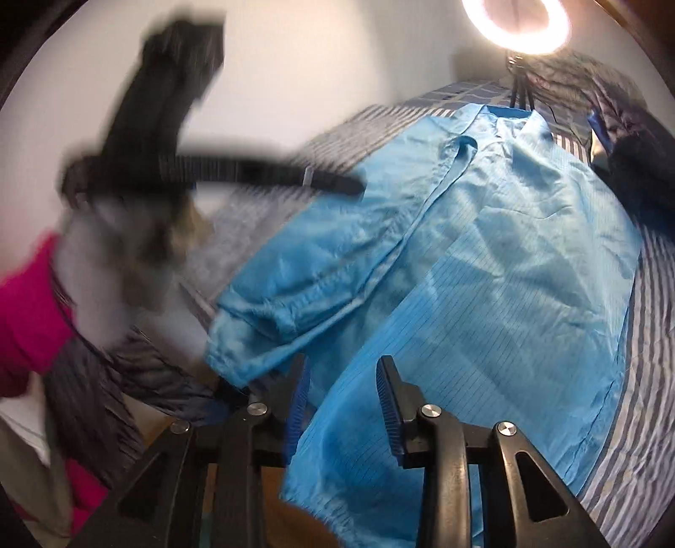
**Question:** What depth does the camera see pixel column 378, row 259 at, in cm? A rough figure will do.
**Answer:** 27 centimetres

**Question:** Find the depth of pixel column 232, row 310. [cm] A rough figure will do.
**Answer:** 28 centimetres

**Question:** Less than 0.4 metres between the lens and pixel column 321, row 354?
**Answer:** Yes

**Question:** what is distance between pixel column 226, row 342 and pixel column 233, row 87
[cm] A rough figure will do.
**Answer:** 56 centimetres

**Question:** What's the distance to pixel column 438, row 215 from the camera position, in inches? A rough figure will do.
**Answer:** 11 inches

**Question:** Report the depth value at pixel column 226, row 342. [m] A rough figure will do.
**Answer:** 0.27 metres

